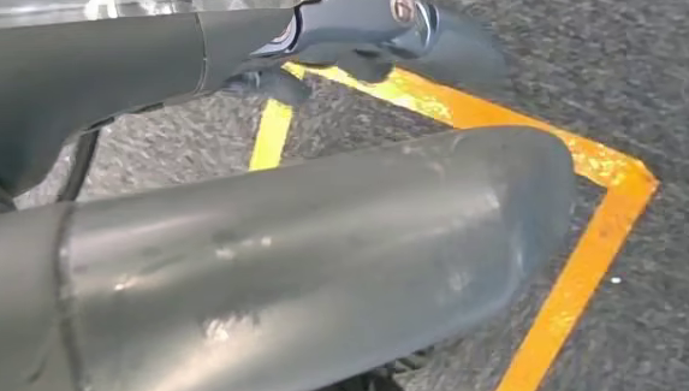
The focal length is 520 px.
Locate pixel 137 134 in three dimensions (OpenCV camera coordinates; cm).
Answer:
(-11.3, -3.4, 29.0)

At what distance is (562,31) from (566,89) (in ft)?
0.072

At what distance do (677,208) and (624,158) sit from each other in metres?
0.028

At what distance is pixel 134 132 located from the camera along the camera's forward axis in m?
0.291

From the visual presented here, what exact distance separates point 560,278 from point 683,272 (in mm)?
47

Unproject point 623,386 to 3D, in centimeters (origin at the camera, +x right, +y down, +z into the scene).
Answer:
(12.5, 8.6, 22.6)

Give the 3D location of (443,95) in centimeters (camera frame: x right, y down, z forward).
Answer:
(4.2, -4.2, 22.0)

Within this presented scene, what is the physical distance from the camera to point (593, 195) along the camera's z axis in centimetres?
20.8

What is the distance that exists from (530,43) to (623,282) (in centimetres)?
10.6

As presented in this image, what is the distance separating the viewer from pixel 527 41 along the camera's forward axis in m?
0.202

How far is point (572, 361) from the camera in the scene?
0.232 metres

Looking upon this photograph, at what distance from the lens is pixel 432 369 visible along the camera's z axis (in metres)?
0.262

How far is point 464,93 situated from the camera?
216 millimetres

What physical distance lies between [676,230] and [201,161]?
8.84 inches

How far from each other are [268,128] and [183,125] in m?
0.051

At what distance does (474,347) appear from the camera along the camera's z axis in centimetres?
24.9

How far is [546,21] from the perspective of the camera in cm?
19.7

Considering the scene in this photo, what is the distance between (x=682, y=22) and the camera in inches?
7.07
